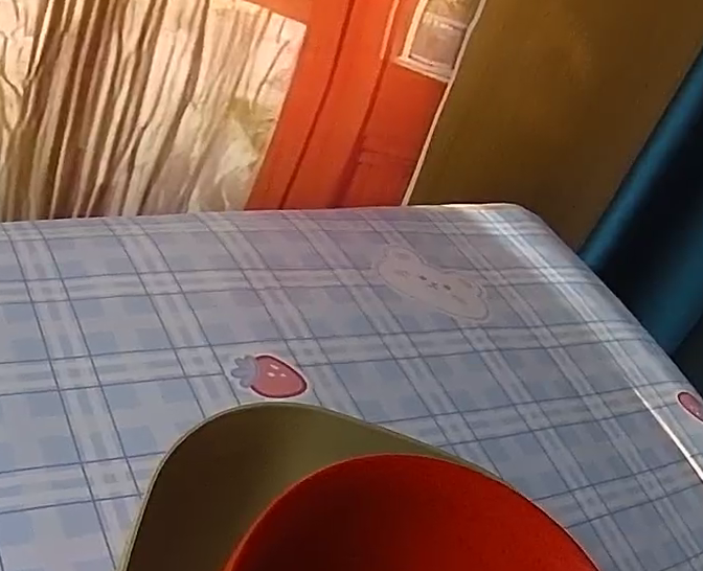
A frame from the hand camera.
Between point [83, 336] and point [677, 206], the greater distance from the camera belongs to point [677, 206].
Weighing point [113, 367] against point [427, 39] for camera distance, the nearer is point [113, 367].
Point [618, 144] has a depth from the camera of 654 millimeters.
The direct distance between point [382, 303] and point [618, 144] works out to 369 millimeters.
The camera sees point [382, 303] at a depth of 393 millimeters.
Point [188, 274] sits 355 millimeters from the camera.
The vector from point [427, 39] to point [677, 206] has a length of 297 millimeters.
